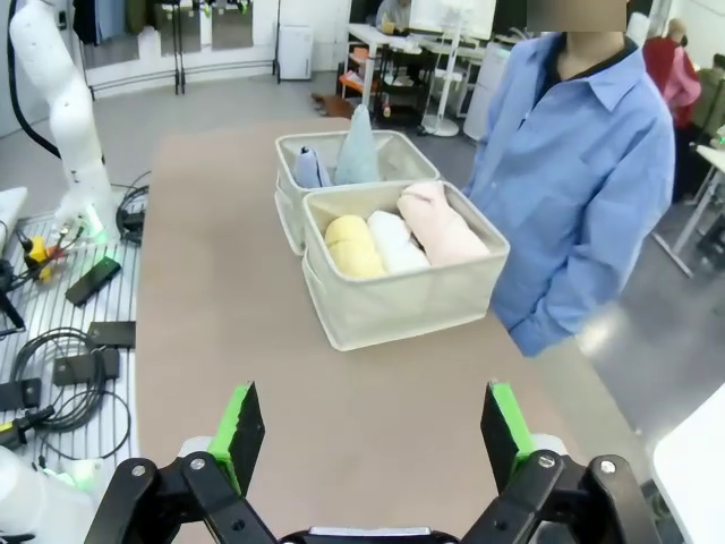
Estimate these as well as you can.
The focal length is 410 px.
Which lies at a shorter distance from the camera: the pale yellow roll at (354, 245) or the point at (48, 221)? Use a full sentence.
Looking at the pale yellow roll at (354, 245) and the point at (48, 221), the camera sits closer to the pale yellow roll at (354, 245).

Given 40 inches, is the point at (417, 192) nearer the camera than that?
Yes.

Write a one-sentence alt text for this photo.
A robot gripper faces two cream fabric bins of soft, pastel-coloured items on a brown table, with a person in a blue shirt standing beside it.

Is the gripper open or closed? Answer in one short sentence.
The gripper is open.

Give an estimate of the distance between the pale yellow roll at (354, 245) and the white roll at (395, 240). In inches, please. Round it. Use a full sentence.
The distance from the pale yellow roll at (354, 245) to the white roll at (395, 240) is 3 inches.

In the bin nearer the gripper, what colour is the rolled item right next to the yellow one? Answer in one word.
White

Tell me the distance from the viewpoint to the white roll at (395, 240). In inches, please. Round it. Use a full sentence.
Looking through the camera, the white roll at (395, 240) is about 27 inches away.

